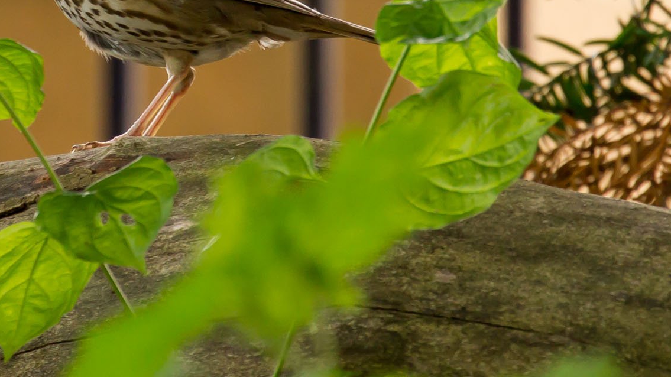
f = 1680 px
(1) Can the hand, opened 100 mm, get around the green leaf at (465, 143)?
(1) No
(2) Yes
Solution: 2
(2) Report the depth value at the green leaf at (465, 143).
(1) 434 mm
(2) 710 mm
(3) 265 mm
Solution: 2
